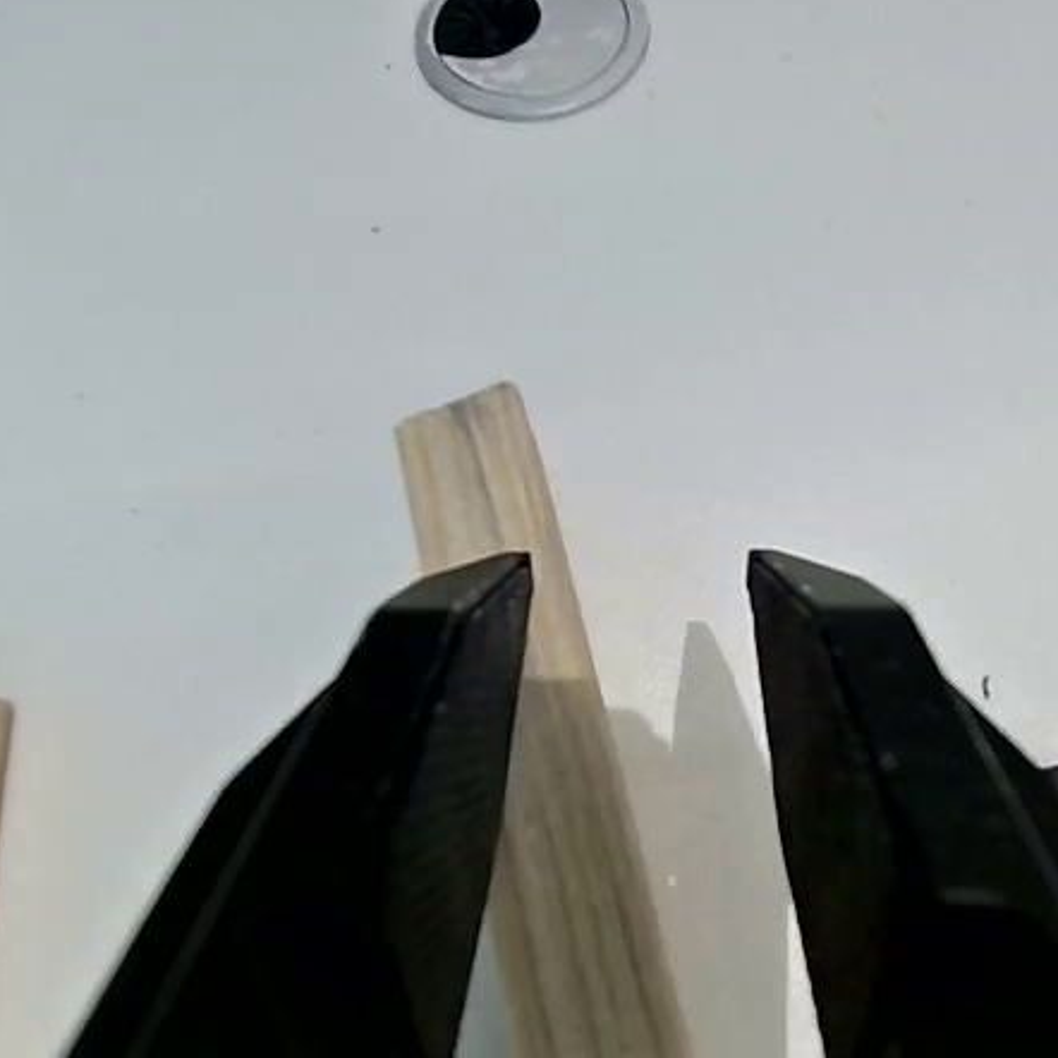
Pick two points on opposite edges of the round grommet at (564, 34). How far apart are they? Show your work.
Real span ~ 5.8 cm
Opposite edges: (417, 34), (647, 34)
Apparent span = 647 - 417 = 230 px
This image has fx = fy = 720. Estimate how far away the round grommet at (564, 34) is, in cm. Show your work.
Distance from the camera = focal length * real span / apparent span = 720 * 5.8 / 230 = 18.2 cm
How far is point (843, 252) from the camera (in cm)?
15.9
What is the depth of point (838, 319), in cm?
15.3
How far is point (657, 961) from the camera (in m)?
0.110
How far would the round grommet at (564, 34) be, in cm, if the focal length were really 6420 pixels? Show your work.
Distance from the camera = focal length * real span / apparent span = 6420 * 5.8 / 230 = 161.9 cm
